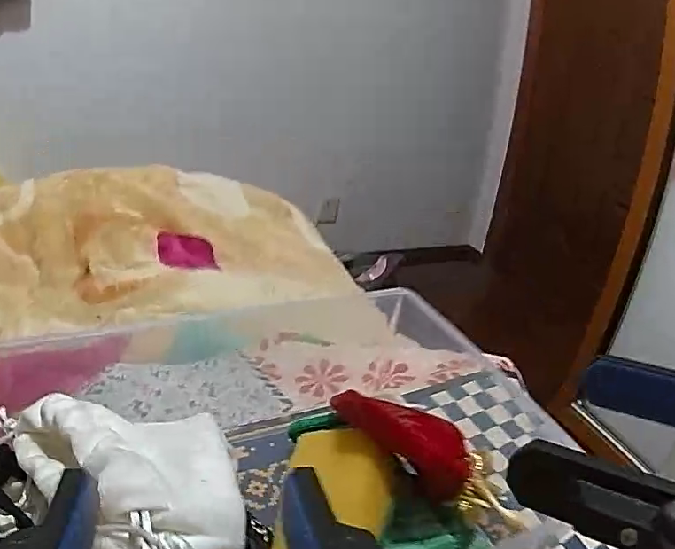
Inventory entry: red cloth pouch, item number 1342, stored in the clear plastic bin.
Query: Estimate depth: point (212,388).
Result: 26.1 cm
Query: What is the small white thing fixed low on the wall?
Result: A wall outlet or switch plate
Query: camera to point (218,72) distance pls
Result: 151.8 cm
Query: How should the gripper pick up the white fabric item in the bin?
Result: Pinch a fold of the soft cloth gently and lift it straight up.
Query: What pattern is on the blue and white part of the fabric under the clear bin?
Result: A checkerboard pattern
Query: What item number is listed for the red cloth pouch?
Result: 1342
Query: Which one is less deep in the scene, the white drawstring pouch at (165,490) or the peach blanket at (103,253)?
Result: the white drawstring pouch
